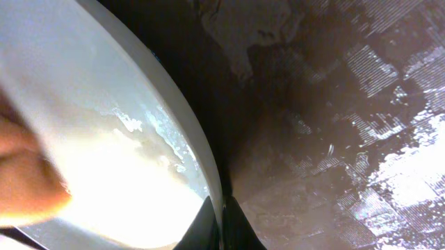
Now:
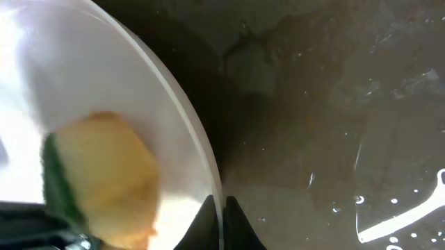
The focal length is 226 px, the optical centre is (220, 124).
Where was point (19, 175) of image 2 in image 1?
out of view
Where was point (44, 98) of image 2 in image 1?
out of view
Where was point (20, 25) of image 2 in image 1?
out of view
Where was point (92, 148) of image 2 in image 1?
out of view
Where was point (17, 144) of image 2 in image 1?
out of view
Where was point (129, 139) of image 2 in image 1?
out of view
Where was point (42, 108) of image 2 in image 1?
out of view
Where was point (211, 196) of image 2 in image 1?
on the gripper
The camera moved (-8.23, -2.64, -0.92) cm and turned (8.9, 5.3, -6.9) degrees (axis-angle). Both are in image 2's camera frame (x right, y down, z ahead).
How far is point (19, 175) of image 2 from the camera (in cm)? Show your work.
Match in image 1: out of view, so can't triangulate
Depth ≈ 15.4 cm
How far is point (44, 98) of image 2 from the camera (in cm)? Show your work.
Match in image 1: out of view, so can't triangulate
Depth ≈ 12.3 cm
